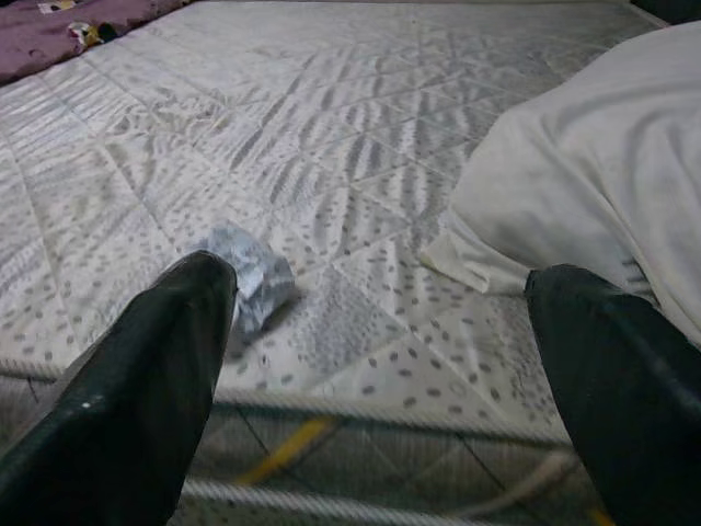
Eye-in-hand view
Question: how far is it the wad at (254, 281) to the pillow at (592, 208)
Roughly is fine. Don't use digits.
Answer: two hundred thirty-four millimetres

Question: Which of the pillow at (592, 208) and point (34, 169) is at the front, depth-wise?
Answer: the pillow at (592, 208)

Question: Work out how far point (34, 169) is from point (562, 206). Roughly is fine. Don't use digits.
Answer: five hundred ninety-three millimetres

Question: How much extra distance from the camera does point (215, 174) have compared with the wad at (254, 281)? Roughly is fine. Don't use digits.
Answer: one hundred ninety-six millimetres

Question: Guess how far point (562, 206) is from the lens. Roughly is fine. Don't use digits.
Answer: three hundred five millimetres

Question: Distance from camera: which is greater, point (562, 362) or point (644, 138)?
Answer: point (644, 138)

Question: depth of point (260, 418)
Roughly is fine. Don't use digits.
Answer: two hundred eighty-seven millimetres

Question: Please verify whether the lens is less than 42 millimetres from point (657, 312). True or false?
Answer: false

